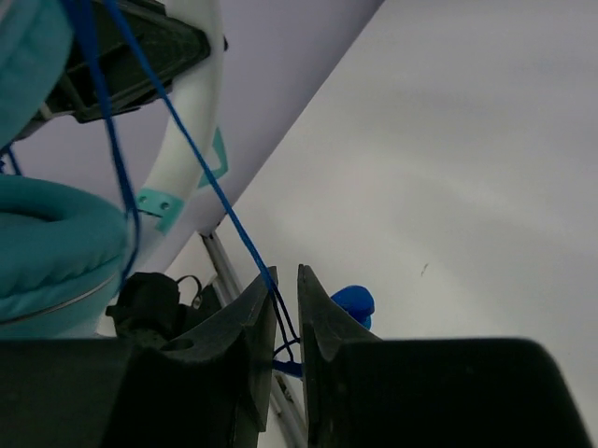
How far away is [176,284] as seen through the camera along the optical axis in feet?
1.630

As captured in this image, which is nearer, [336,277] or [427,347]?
[427,347]

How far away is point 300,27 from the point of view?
687mm

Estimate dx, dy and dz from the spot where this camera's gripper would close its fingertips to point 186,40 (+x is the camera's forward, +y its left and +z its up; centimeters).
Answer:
(3.6, 5.3, 11.3)

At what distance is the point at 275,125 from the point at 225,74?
13.6cm

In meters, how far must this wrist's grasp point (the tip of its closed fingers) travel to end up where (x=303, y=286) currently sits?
0.030

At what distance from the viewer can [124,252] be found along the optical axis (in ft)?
0.454

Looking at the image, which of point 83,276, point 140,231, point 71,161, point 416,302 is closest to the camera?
point 83,276

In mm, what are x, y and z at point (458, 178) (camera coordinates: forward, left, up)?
(363, -155, 47)

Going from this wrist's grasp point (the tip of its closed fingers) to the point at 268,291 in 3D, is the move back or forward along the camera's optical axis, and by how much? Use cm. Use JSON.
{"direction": "back", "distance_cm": 3.4}

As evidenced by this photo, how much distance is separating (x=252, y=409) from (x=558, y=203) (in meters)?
0.299

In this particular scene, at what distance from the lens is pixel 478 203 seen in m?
0.334

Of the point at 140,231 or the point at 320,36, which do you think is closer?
the point at 140,231

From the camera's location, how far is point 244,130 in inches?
28.71

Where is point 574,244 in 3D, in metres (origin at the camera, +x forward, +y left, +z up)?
(0.263, -0.197, -0.012)

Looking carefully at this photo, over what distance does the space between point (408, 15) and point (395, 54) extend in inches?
3.29

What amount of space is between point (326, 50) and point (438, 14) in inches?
9.99

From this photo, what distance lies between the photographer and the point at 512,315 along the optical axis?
0.886 ft

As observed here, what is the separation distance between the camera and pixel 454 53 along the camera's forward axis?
0.455 m

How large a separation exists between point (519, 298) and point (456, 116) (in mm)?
218

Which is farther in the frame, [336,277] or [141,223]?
[336,277]

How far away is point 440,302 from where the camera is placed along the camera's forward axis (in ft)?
1.034

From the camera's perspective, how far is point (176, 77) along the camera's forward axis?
20.0 centimetres

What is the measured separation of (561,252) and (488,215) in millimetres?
67

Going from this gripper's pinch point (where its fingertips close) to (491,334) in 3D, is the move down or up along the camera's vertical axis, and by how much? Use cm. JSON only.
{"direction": "down", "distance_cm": 6.2}

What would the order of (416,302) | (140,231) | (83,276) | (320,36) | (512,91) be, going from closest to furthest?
(83,276) < (140,231) < (416,302) < (512,91) < (320,36)

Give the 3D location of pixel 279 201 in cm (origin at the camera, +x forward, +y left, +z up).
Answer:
(58.6, 3.3, 4.0)
